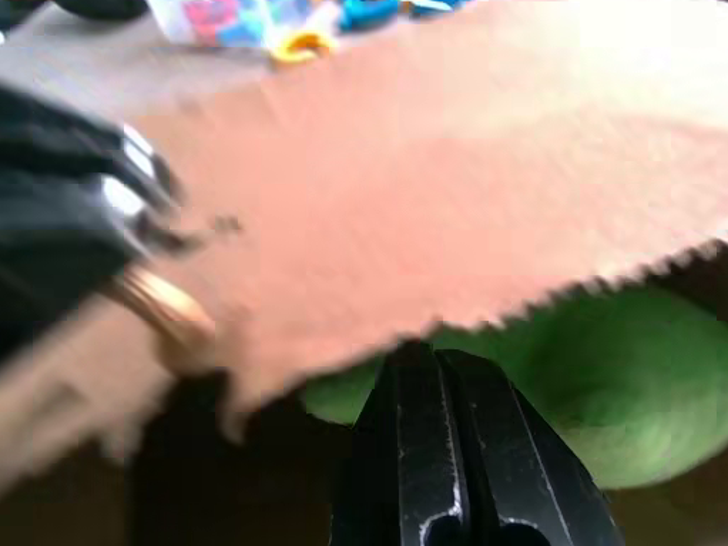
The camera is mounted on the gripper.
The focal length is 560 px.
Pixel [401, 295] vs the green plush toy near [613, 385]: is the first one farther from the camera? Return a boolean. false
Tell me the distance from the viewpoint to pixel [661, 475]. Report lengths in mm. That's 108 mm.
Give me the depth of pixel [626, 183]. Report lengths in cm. 10.4 cm or so.
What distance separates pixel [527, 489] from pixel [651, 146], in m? 0.078 m or so.
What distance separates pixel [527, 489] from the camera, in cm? Its depth is about 6.0 cm.
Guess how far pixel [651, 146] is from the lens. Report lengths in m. It's 0.108 m away.
